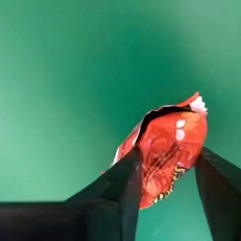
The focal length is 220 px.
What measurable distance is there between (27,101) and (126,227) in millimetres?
81

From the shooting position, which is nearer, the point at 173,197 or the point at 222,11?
the point at 222,11

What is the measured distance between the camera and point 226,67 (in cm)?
9.7

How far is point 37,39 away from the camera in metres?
0.104

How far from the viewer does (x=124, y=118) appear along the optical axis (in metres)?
0.113

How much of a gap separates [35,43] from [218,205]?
0.342ft

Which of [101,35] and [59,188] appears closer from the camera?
[101,35]

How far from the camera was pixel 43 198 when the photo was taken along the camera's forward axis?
0.453 feet

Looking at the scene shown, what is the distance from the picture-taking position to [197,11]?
0.297 ft

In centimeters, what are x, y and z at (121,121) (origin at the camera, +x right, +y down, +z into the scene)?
(0.1, 0.1, 11.4)

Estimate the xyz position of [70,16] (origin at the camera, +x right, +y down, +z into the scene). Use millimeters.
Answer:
(-22, -46, 99)

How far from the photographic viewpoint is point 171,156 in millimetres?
94

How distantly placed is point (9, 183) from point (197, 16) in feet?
0.447

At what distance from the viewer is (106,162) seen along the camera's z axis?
0.407 ft

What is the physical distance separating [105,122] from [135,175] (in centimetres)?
4.4

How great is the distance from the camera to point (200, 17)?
3.59 inches

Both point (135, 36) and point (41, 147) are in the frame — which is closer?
point (135, 36)
